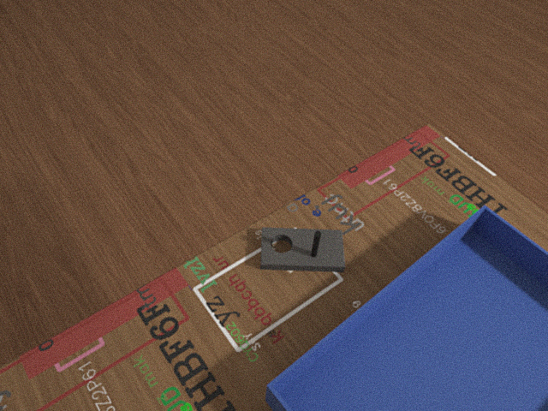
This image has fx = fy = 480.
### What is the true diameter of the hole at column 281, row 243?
0.7 inches

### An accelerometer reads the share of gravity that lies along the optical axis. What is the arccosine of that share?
38°

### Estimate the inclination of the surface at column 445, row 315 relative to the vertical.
90°

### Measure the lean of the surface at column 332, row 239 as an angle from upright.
90°

